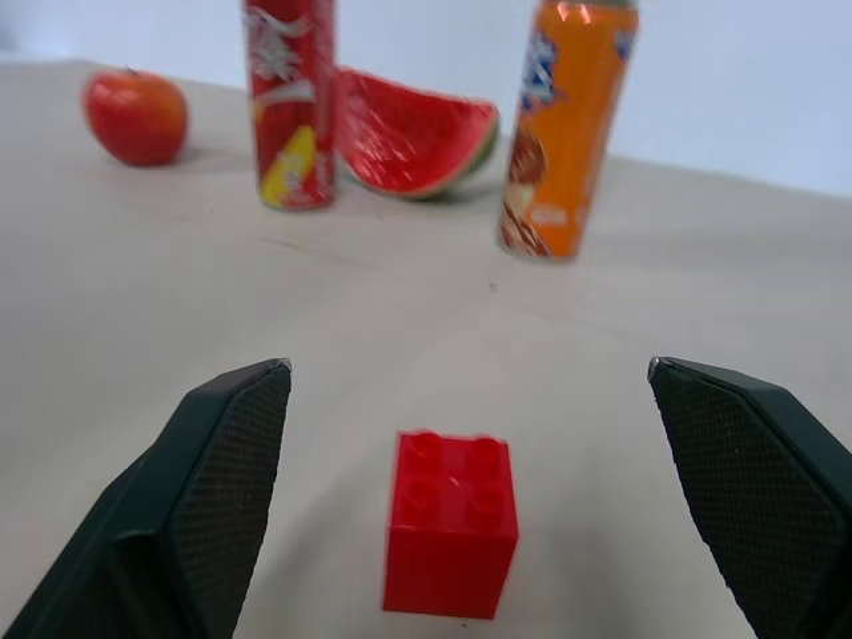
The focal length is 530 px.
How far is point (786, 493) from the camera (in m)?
0.07
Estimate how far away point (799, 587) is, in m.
0.06
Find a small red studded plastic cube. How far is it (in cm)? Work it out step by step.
Position in the image: (450, 522)
Edge pixels: (391, 519), (517, 530)
Apparent size = sqrt((517 - 391)**2 + (530 - 519)**2) = 126 px
True size ~ 2.8 cm
Distance from the camera = focal length * true size / apparent size = 530 * 2.8 / 126 = 11.8 cm
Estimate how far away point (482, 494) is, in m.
0.12
